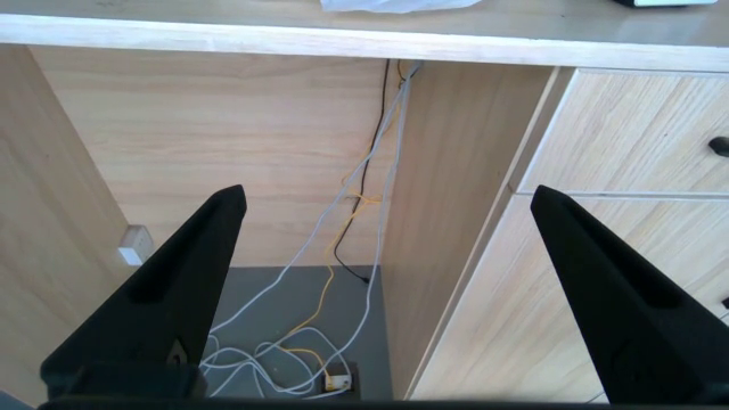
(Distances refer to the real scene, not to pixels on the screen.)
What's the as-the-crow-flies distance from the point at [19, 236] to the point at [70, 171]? 18.2 cm
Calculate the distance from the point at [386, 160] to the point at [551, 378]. 60.1 cm
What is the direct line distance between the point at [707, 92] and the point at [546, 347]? 48.4 cm
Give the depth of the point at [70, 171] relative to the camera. 83.6 cm
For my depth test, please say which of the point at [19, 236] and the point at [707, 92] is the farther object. the point at [19, 236]
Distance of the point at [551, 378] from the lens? 76.5 cm
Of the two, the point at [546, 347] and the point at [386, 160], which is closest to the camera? the point at [546, 347]
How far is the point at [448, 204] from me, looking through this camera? 56.3 cm
